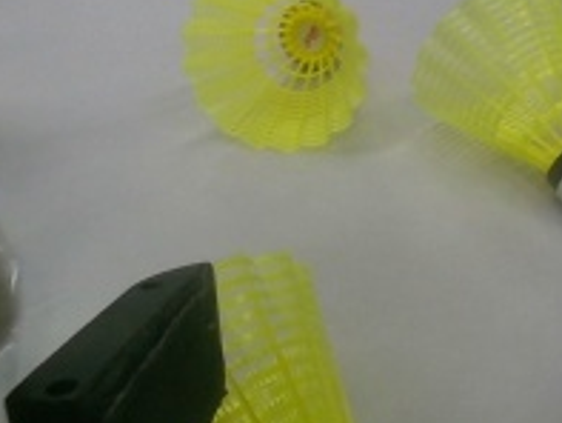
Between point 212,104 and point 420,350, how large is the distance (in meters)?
0.124

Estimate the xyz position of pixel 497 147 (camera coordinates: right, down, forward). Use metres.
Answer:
(0.076, -0.023, 0.209)

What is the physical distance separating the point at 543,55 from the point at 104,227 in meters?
0.151

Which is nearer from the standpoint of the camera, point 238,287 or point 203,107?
point 238,287

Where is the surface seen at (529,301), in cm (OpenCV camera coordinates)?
(7.2, 2.6, 16.9)

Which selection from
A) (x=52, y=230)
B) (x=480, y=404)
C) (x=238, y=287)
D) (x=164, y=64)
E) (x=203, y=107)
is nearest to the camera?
(x=480, y=404)

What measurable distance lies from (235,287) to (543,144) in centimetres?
10.6

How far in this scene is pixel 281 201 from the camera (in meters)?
0.213

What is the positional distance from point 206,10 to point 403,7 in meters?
0.141

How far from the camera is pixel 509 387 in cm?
14.8

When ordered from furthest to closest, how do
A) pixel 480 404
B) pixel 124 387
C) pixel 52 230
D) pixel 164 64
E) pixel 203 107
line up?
1. pixel 164 64
2. pixel 203 107
3. pixel 52 230
4. pixel 480 404
5. pixel 124 387

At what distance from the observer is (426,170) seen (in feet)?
0.718

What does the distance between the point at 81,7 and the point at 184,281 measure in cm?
28.9

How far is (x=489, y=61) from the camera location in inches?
7.58

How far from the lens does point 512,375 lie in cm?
15.0

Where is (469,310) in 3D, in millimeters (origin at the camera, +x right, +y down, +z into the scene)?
(54, 28, 169)

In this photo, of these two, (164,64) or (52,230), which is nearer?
(52,230)

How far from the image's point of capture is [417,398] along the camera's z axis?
149 mm

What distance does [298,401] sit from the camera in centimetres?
14.0

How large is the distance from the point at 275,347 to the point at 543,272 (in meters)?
0.083

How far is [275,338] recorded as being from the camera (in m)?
0.166

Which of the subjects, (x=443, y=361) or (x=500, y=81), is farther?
(x=500, y=81)

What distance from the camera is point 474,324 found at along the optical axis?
0.540 ft
